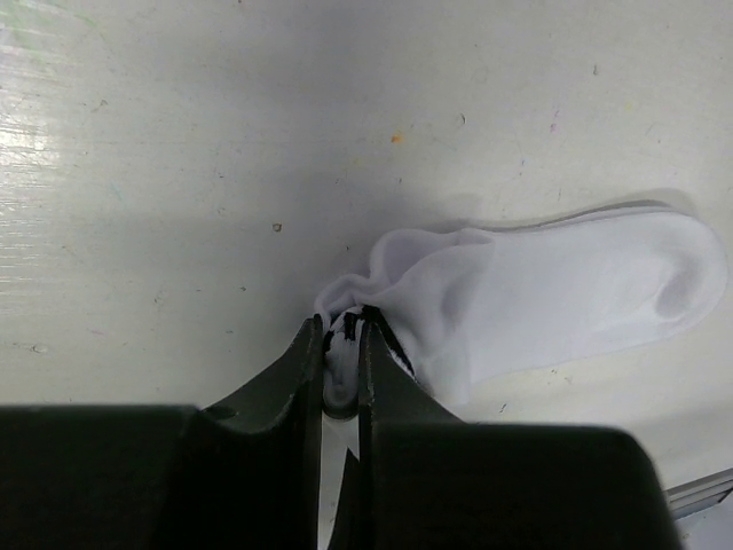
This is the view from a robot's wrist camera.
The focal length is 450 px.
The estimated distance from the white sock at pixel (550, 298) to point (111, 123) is 176 mm.
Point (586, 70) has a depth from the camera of 142 mm.
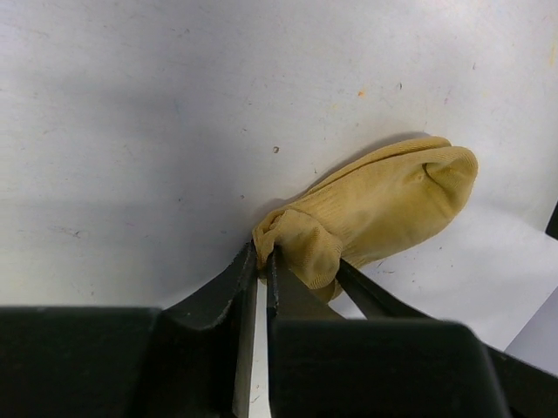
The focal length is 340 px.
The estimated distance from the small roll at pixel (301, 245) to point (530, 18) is 162 mm.
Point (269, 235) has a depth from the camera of 141 mm.
